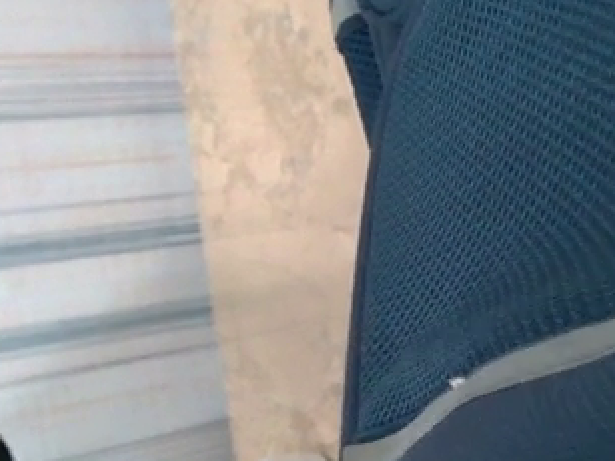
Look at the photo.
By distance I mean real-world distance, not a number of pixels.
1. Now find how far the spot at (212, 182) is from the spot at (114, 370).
Around 203 millimeters
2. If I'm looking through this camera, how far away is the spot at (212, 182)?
Around 613 millimeters
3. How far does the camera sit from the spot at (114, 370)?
Around 700 millimeters
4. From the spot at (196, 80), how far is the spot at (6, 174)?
Around 175 millimeters
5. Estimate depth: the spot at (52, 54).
Around 676 millimeters
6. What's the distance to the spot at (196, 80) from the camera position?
Around 620 millimeters
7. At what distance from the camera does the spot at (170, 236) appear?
Around 715 millimeters
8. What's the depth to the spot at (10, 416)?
Around 668 millimeters
